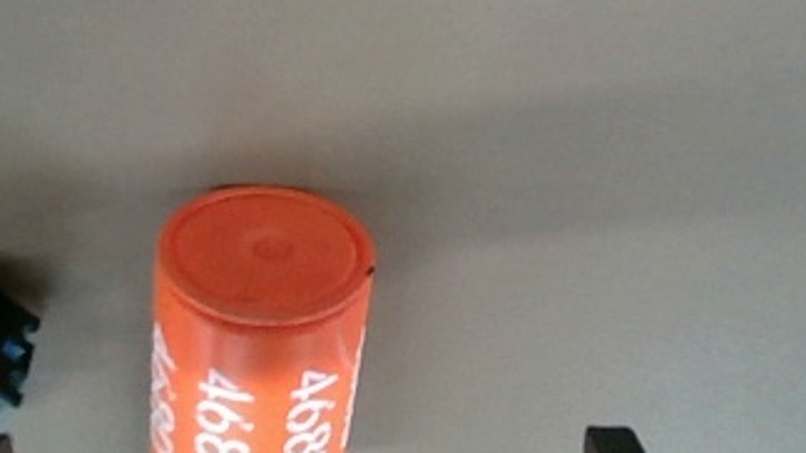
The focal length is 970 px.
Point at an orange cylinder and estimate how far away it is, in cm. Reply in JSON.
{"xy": [262, 275], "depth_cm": 19.8}
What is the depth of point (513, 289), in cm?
24.3
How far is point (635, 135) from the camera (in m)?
0.225
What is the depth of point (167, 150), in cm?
21.5
